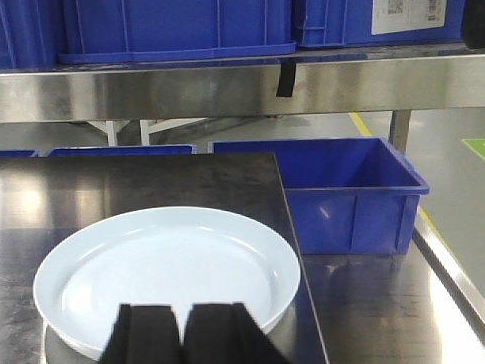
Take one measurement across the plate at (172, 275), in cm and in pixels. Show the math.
True span ≈ 18.0 cm
Edge pixels: (34, 297), (296, 257)
Span in pixels = √((296 - 34)² + (297 - 257)²) = 265 px
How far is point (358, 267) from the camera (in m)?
1.062
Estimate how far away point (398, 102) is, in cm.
56.2
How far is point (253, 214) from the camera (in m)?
0.456
